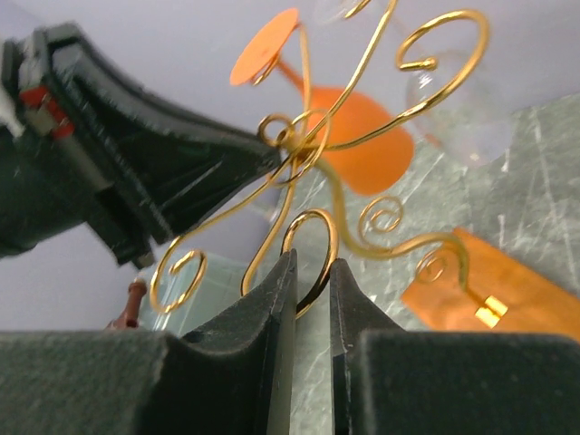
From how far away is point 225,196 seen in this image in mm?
230

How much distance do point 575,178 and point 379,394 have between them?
1.624 feet

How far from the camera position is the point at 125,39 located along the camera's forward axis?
653mm

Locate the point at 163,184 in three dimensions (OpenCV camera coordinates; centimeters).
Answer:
(-6.3, -1.7, 20.6)

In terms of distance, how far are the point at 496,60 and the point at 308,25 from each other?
0.798 ft

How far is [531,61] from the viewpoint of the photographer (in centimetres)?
44.2

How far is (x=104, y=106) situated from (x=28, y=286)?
0.566 meters

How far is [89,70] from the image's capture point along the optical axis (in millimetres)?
159

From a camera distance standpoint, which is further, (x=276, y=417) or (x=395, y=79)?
(x=395, y=79)

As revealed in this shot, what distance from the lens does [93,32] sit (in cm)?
66.1

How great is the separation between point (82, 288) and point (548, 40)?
2.415 ft

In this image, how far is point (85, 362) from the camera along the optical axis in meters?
0.034

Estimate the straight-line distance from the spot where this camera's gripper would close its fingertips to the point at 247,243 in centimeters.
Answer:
70.4

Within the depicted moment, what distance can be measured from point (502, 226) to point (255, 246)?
0.520 m

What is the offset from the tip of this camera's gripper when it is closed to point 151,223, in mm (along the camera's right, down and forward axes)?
(-78, -15, 54)

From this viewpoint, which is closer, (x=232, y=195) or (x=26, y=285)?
(x=232, y=195)

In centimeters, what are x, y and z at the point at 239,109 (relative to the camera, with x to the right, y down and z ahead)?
(-9.0, -19.9, 73.5)

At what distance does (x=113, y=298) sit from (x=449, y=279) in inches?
21.06

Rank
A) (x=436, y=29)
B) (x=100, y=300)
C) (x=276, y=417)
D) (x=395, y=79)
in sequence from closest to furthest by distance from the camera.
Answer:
(x=276, y=417) → (x=436, y=29) → (x=395, y=79) → (x=100, y=300)

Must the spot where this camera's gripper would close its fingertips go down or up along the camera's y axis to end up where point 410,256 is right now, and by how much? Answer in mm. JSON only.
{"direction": "down", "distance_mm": 36}

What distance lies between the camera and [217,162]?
0.216 m

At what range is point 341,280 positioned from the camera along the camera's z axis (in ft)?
0.372

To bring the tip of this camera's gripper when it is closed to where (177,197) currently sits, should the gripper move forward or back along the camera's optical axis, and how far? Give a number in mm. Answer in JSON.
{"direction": "forward", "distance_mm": 63}

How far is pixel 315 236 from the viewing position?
28.42 inches

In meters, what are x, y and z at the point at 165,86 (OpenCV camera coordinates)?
(-0.224, -0.238, 0.739)

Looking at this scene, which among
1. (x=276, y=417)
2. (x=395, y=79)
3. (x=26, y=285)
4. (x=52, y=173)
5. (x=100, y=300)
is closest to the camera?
(x=276, y=417)
